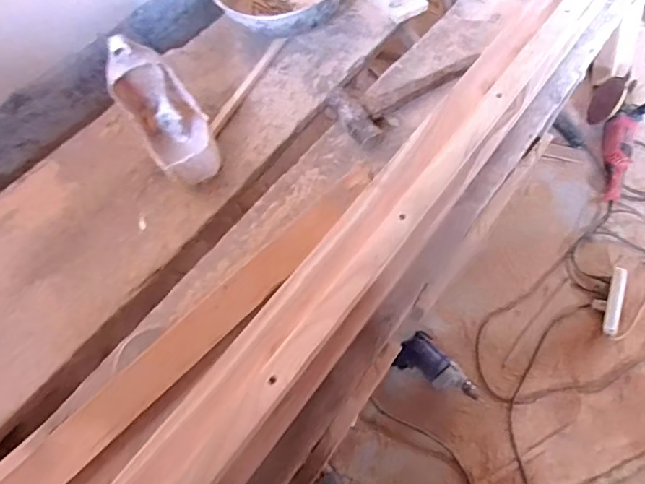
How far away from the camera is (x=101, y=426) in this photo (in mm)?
709

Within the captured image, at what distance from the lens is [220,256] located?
0.827m

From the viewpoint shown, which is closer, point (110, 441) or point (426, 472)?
point (110, 441)

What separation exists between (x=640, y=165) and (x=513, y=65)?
110.1 cm

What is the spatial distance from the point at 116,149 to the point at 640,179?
1.593 m

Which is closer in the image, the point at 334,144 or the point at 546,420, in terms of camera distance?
the point at 334,144

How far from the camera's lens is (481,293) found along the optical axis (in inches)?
57.47

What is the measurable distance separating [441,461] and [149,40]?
124.7 centimetres

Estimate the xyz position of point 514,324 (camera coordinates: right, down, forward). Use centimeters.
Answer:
(56.3, 23.7, 143.8)

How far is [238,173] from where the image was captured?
87.9cm

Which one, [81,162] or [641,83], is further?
[641,83]

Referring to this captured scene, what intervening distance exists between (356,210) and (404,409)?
79.6 cm

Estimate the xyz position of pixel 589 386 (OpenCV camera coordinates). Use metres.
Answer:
(0.743, 0.397, 1.370)

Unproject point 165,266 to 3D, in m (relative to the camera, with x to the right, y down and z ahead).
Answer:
(-0.250, 0.035, 0.836)

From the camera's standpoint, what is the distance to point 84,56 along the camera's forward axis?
1021 millimetres

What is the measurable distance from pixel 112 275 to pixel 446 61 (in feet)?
2.363

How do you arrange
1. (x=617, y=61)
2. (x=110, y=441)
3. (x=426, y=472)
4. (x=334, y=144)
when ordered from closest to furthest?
(x=110, y=441), (x=334, y=144), (x=426, y=472), (x=617, y=61)

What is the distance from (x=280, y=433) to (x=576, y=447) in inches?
39.88

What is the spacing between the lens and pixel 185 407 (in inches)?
26.29

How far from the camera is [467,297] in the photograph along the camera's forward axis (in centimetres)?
145.8

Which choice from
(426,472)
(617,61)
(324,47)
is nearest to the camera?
(324,47)

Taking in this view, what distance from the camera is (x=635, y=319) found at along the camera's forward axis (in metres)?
1.431

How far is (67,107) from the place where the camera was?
106.9 cm
